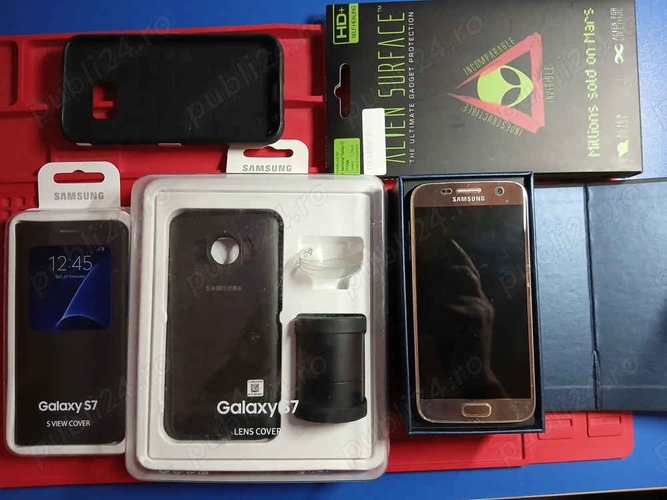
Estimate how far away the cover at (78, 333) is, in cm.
33.2
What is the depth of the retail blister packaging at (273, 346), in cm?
31.7
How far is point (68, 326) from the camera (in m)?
0.32
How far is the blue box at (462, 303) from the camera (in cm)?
31.6
